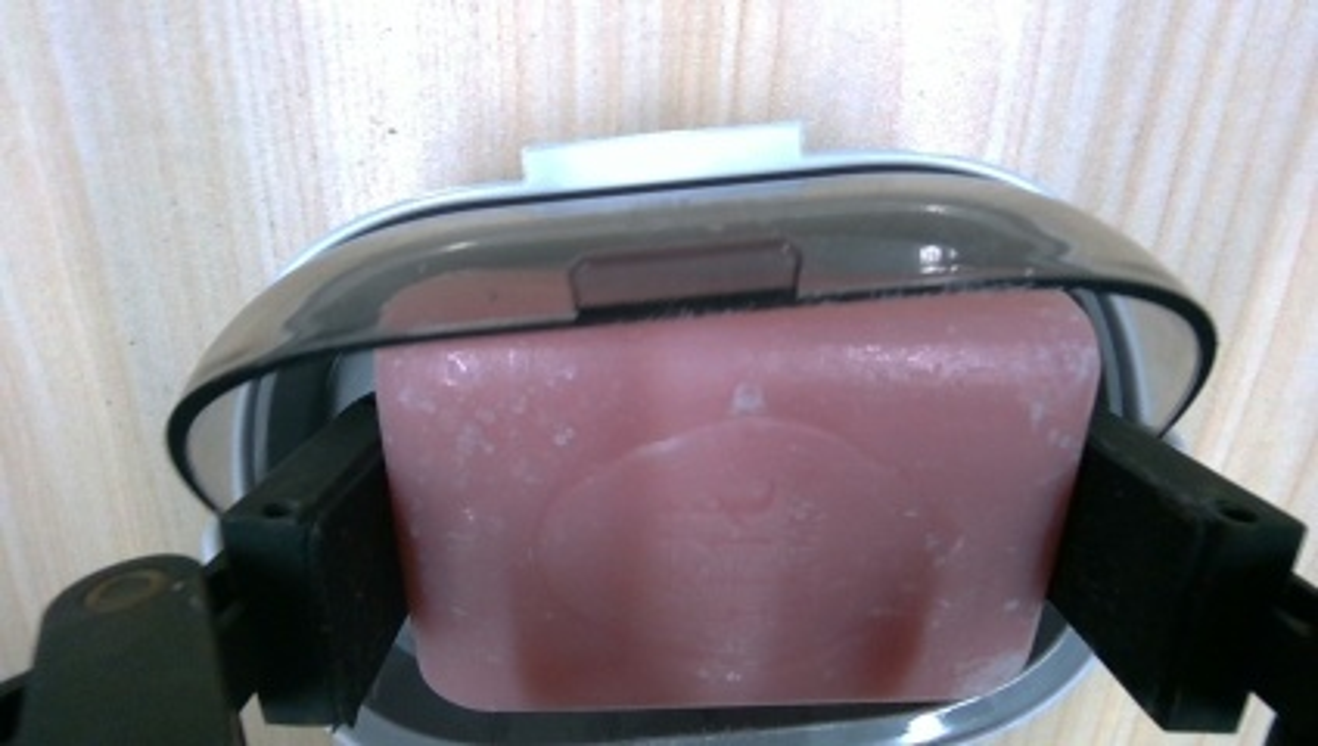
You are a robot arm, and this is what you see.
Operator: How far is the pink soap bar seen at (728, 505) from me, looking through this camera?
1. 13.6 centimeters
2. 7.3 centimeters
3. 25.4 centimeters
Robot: 2.
